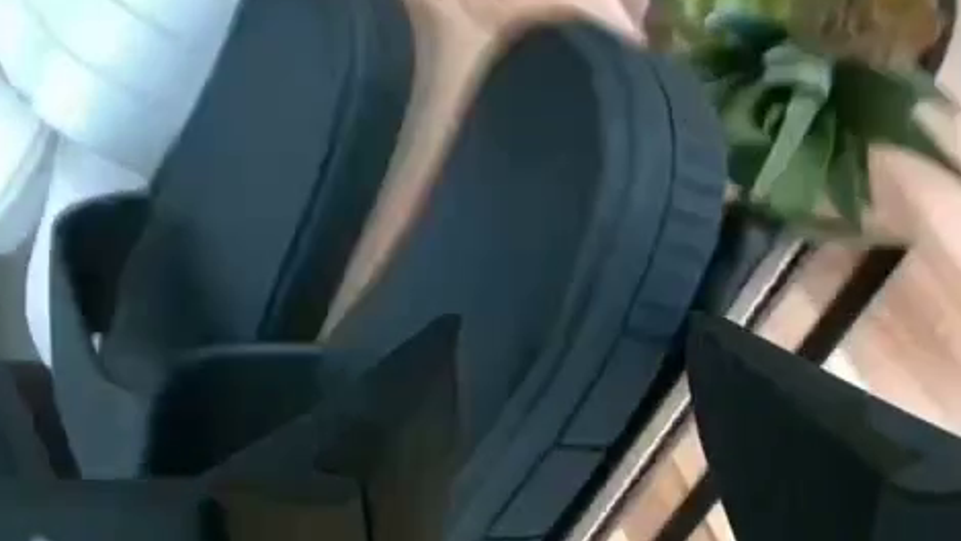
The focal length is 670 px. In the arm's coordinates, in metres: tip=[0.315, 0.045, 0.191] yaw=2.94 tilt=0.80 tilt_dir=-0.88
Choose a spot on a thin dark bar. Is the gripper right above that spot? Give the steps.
Thin dark bar: at (679, 529)
Where the gripper would land: (631, 335)
Error right in the picture ≈ -0.091 m (measured in the arm's xy plane; from this camera angle, the point appears right of the landing spot)
Error up in the picture ≈ -0.107 m
Picture right, in the arm's axes = (cos(yaw), sin(yaw)) = (cos(2.94), sin(2.94)) = (-0.980, 0.200)
Picture up, in the arm's axes = (-sin(yaw), cos(yaw)) = (-0.200, -0.980)
Move = error right × picture right + error up × picture up = -0.091 × (-0.980, 0.200) + (-0.107) × (-0.200, -0.980) = (0.111, 0.087) m
New position = tip + move = (0.315, 0.045) + (0.111, 0.087) = (0.426, 0.132) m
Length of the move = √(0.111² + 0.087²) = 0.141 m
Lined up (within 0.02 m)? 0.141 ≥ 0.02, so no
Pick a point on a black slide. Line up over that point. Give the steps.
Black slide: at (210, 259)
Where the gripper would land: (631, 335)
Error right in the picture ≈ -0.165 m
Error up in the picture ≈ 0.020 m
Picture right, in the arm's axes = (cos(yaw), sin(yaw)) = (cos(2.94), sin(2.94)) = (-0.980, 0.200)
Picture up, in the arm's axes = (-sin(yaw), cos(yaw)) = (-0.200, -0.980)
Move = error right × picture right + error up × picture up = -0.165 × (-0.980, 0.200) + 0.020 × (-0.200, -0.980) = (0.158, -0.053) m
New position = tip + move = (0.315, 0.045) + (0.158, -0.053) = (0.473, -0.008) m
Length of the move = √(0.158² + (-0.053)²) = 0.167 m
Lined up before the move (within 0.02 m)? 0.167 ≥ 0.02, so no
